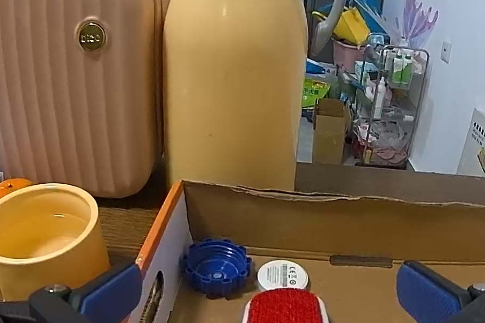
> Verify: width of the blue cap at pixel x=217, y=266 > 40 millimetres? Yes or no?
Yes.
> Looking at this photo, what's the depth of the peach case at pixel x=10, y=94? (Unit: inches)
12.8 inches.
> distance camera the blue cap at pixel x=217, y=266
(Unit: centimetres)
30.7 centimetres.
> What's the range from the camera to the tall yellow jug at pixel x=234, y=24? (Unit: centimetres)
31.7 centimetres.
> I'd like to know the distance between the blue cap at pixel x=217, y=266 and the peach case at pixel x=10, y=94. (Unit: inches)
10.1 inches.
